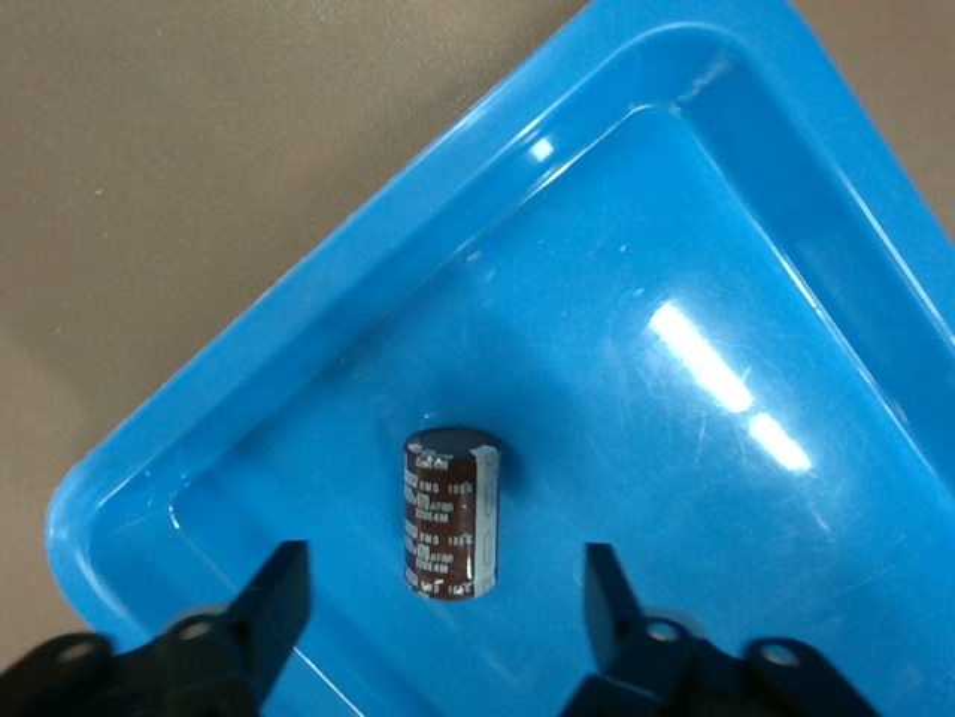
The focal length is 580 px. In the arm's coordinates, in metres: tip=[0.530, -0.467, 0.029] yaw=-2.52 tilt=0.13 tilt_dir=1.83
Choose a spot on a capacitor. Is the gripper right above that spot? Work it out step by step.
Capacitor: at (449, 513)
Going straight down, the gripper lands at: (446, 582)
Offset right in the picture ≈ 0.002 m
Offset up in the picture ≈ 0.021 m
Picture right, in the arm's axes = (cos(yaw), sin(yaw)) = (cos(-2.52), sin(-2.52)) = (-0.813, -0.582)
Picture up, in the arm's axes = (-sin(yaw), cos(yaw)) = (0.582, -0.813)
Move = offset right · picture right + offset up · picture up = 0.002 · (-0.813, -0.582) + 0.021 · (0.582, -0.813) = (0.011, -0.018) m
New position = tip + move = (0.530, -0.467) + (0.011, -0.018) = (0.541, -0.485) m
Distance to move = √(0.011² + (-0.018)²) = 0.021 m
Lined up (within 0.02 m)? 0.021 ≥ 0.02, so no
